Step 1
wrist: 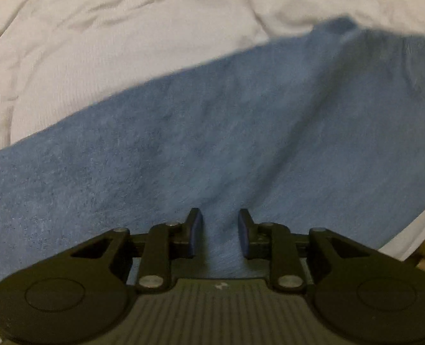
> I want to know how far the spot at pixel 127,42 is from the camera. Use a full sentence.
In this image, the depth of the spot at pixel 127,42 is roughly 8.6in.
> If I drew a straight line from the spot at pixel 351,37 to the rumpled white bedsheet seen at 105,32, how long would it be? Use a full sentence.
The direct distance between the spot at pixel 351,37 and the rumpled white bedsheet seen at 105,32 works out to 10.5in.
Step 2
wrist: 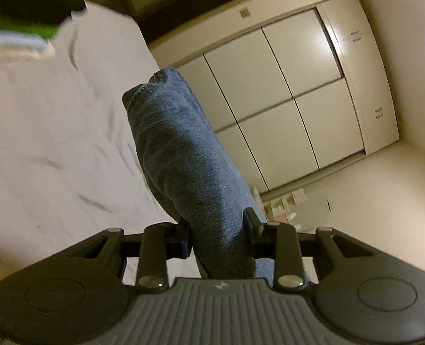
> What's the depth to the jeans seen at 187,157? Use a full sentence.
The jeans seen at 187,157 lie at roughly 5.1in from the camera.
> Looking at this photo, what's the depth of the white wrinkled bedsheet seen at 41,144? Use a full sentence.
Seen from the camera, the white wrinkled bedsheet seen at 41,144 lies at a depth of 17.6in.
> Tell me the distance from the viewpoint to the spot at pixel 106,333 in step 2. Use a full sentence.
Along the camera's viewing axis, the spot at pixel 106,333 in step 2 is 1.7in out.
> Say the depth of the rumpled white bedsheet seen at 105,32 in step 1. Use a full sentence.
The distance between the camera and the rumpled white bedsheet seen at 105,32 in step 1 comes out to 8.7in.
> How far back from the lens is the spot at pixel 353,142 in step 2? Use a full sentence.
The distance from the camera to the spot at pixel 353,142 in step 2 is 95.5in.
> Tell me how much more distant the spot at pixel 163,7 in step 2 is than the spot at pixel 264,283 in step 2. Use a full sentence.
Depth-wise, the spot at pixel 163,7 in step 2 exceeds the spot at pixel 264,283 in step 2 by 106.3in.
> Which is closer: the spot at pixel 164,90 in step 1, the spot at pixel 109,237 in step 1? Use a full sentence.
Of the spot at pixel 109,237 in step 1 and the spot at pixel 164,90 in step 1, the one nearer the lens is the spot at pixel 109,237 in step 1.
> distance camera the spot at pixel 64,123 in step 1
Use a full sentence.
The estimated depth of the spot at pixel 64,123 in step 1 from the camera is 5.9in.
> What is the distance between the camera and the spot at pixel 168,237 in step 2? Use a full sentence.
The photo places the spot at pixel 168,237 in step 2 at a depth of 4.0in.
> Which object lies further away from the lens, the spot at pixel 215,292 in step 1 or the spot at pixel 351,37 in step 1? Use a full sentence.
Of the two, the spot at pixel 215,292 in step 1 and the spot at pixel 351,37 in step 1, the farther is the spot at pixel 351,37 in step 1.
